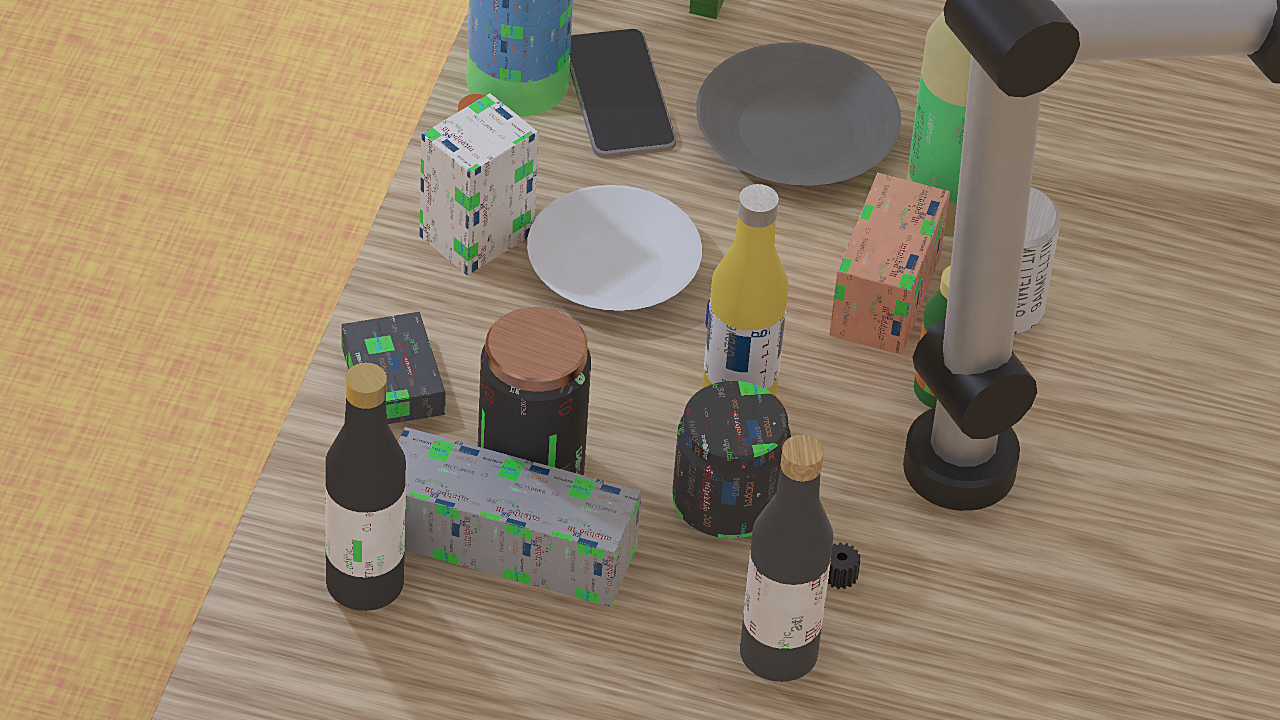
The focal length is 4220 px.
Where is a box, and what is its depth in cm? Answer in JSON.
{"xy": [889, 263], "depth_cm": 339.8}
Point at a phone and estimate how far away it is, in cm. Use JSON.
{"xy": [620, 94], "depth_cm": 361.4}
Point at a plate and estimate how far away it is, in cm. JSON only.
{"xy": [798, 113], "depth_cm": 361.6}
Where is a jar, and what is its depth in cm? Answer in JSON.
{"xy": [728, 457], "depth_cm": 322.1}
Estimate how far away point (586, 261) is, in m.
3.483
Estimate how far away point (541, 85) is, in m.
3.581
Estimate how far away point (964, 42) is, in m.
2.991
